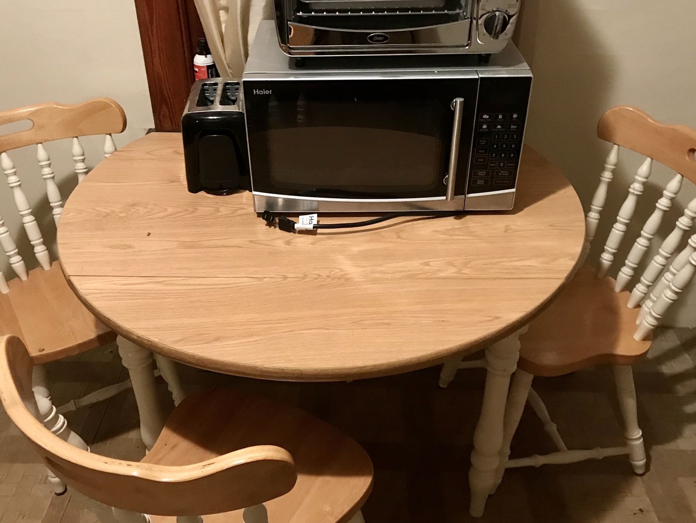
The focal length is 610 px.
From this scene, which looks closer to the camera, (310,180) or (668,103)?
(310,180)

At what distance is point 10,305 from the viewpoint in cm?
143

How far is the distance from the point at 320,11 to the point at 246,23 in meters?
0.43

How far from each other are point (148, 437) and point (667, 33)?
5.04ft

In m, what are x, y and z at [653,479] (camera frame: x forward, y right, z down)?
(1.61, 0.80, 0.57)

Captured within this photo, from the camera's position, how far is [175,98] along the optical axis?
5.13 feet

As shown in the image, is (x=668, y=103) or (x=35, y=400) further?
(x=668, y=103)

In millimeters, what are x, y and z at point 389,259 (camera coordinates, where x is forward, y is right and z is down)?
(1076, 72, -2)

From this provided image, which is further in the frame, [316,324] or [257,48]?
[257,48]

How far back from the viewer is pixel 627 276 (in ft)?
4.71

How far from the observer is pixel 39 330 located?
136 cm

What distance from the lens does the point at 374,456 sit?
1.65m

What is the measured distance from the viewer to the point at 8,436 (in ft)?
5.52

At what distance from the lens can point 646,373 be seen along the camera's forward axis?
75.2 inches

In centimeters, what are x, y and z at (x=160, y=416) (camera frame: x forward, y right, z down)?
(128, -40, 33)

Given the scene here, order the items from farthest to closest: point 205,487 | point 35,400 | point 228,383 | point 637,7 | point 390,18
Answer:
point 228,383
point 637,7
point 390,18
point 35,400
point 205,487

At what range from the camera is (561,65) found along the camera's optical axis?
156 cm

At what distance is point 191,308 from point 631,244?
1444 mm

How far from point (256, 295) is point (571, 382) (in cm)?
124

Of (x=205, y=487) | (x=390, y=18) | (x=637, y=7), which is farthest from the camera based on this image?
(x=637, y=7)

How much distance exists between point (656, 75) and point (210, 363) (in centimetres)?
134

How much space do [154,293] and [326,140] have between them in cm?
40

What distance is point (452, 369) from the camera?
5.87 feet
